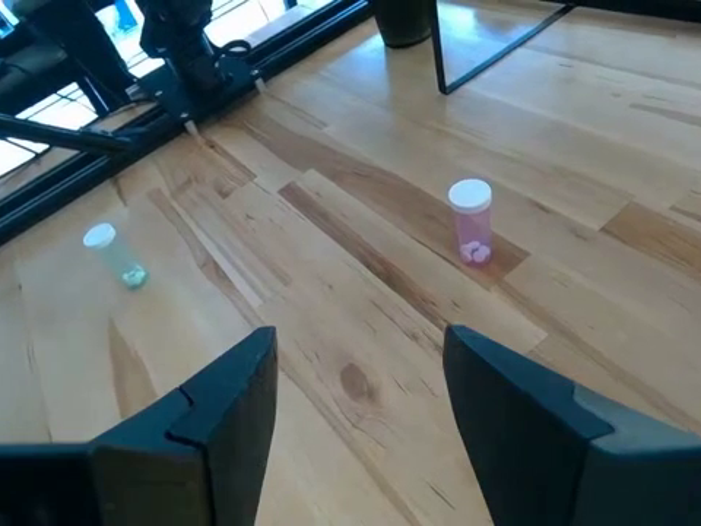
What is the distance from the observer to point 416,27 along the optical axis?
0.575 metres

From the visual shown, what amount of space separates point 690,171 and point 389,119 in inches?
10.42

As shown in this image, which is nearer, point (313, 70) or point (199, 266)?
point (199, 266)

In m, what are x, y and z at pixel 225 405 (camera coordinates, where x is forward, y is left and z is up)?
(0.067, 0.018, -0.020)

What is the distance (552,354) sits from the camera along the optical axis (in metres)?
0.290

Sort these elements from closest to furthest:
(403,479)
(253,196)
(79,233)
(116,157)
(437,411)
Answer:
1. (403,479)
2. (437,411)
3. (253,196)
4. (79,233)
5. (116,157)

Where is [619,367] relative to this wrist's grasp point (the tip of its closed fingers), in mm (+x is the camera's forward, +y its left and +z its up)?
(167, -149, -41)

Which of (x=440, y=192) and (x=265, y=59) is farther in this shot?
(x=265, y=59)

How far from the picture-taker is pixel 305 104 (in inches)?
22.26

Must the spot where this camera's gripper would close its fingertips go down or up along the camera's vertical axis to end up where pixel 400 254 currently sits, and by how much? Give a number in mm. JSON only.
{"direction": "up", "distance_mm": 25}

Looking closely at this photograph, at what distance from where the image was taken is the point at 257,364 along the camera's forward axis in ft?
0.272

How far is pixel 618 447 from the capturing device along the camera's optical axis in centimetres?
5.8

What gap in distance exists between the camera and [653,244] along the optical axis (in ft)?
1.063

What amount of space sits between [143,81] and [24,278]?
12.48 inches

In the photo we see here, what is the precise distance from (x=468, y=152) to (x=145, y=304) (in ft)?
1.043

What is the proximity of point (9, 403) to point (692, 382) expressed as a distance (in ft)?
1.568

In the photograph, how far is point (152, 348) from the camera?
370mm

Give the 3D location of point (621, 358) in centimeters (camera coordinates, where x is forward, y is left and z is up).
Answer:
(28.0, -15.6, -5.5)

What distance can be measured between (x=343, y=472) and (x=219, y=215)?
0.285 metres

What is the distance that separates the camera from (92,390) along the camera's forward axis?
35.7 cm

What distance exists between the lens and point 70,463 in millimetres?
34

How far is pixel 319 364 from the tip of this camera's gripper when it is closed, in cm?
22.2

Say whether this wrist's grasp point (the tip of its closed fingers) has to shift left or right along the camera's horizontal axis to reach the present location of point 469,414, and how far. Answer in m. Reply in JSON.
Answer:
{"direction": "right", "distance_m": 0.019}

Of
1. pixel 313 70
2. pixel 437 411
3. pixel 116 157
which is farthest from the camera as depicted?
pixel 313 70

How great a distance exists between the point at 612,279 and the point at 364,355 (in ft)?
0.551

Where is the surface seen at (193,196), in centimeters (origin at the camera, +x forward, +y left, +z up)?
(49.7, 16.8, 7.1)

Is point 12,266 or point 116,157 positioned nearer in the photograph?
point 12,266
